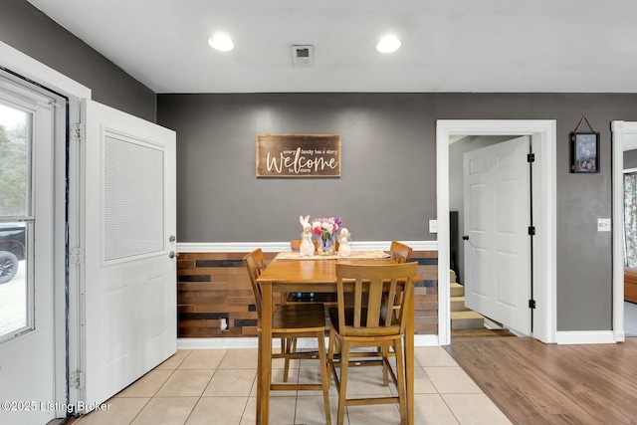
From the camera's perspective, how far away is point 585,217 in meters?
2.90

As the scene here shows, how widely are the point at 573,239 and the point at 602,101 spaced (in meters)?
1.31

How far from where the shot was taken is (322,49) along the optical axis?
2.12 metres

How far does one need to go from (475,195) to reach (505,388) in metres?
2.18

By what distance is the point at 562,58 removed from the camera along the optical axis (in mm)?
2246

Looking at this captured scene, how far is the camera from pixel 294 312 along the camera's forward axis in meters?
2.04

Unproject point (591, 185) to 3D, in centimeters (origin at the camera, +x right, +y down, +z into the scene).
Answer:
(254, -25, 290)

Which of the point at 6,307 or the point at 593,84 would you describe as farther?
the point at 593,84

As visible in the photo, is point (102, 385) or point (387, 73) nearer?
point (102, 385)

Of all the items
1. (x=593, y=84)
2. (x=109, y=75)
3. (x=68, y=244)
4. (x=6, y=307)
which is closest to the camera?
(x=6, y=307)

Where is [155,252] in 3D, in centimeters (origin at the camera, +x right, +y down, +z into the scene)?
(-129, 32, 248)

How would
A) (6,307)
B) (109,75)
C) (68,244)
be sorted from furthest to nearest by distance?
(109,75) > (68,244) > (6,307)

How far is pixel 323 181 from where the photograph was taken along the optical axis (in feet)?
9.53

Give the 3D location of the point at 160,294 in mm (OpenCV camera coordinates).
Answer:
(-1289, 667, 2549)

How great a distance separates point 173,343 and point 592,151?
4.16 m

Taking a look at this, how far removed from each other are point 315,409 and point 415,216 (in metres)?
1.79

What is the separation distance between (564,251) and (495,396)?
63.8 inches

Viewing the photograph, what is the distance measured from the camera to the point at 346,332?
1.68m

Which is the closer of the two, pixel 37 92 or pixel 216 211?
pixel 37 92

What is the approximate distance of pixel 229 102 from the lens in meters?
2.88

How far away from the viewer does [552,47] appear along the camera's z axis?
2.10 metres

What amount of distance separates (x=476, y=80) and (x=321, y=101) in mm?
1326

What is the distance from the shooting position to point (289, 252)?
2.71 m
